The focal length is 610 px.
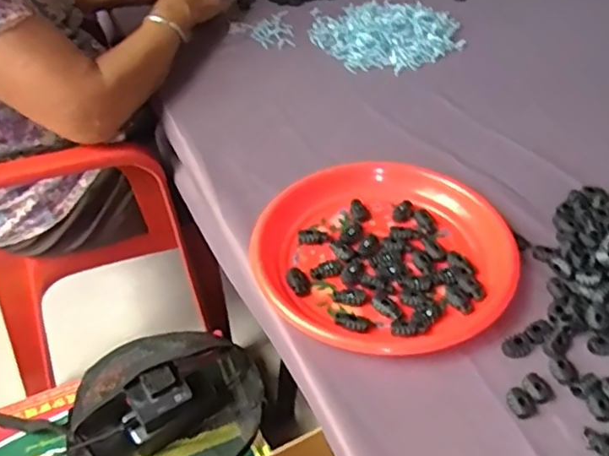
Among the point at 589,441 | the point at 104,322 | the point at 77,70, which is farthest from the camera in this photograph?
the point at 104,322

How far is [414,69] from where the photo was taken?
0.815 meters

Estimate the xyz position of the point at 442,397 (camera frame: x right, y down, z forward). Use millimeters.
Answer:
(102, 125, 452)

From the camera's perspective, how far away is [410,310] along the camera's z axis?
0.507m

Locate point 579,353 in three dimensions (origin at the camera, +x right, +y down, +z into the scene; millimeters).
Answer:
(216, 99, 477)

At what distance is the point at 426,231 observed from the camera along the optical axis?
579mm

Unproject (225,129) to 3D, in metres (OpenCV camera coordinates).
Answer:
(-0.098, -0.123, 0.760)

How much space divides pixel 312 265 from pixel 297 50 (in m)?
0.438

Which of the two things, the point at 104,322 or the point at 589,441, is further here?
the point at 104,322

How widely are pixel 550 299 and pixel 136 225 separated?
588 millimetres

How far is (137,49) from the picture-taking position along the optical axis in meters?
0.786

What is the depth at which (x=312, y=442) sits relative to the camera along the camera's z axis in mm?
839

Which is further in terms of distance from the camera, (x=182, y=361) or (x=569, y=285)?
(x=182, y=361)

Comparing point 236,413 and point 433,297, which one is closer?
point 433,297

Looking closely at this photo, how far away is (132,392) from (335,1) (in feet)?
2.269

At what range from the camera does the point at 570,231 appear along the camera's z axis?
0.558m

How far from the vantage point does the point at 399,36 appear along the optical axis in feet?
2.780

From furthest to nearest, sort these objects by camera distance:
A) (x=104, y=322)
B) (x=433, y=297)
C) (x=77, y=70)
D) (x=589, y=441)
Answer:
(x=104, y=322) > (x=77, y=70) > (x=433, y=297) > (x=589, y=441)

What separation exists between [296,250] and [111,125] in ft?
1.060

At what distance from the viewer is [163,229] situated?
0.924 metres

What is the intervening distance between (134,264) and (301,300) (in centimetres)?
92.2

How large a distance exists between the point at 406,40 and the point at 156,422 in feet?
2.123

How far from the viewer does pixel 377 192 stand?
1.995ft
